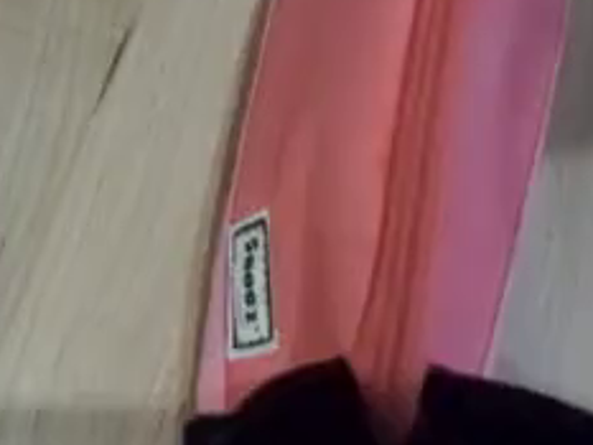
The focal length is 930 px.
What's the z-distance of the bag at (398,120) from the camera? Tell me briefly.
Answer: 208mm, roughly.
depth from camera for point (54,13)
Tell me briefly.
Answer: Approximately 298mm.
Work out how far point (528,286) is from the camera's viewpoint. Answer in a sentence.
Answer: The camera is 307mm from point (528,286).
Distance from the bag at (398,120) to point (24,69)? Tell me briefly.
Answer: Approximately 137mm.
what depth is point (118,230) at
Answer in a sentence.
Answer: That's 280mm.
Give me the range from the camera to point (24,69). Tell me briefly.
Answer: Estimated at 289mm.
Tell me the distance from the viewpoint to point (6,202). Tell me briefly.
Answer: Maybe 274mm.
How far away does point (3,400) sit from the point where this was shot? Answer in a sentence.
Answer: It's roughly 255mm from the lens.
